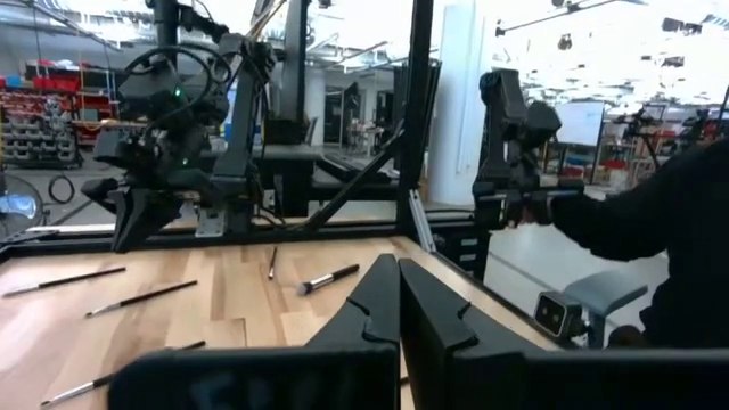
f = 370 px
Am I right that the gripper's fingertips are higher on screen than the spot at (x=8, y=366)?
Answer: Yes.
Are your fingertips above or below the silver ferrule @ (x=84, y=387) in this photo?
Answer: Above.
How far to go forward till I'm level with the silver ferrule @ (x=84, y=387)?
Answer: Approximately 0.145 m.
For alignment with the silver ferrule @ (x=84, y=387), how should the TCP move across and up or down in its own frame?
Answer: Left 0.255 m, down 0.197 m.
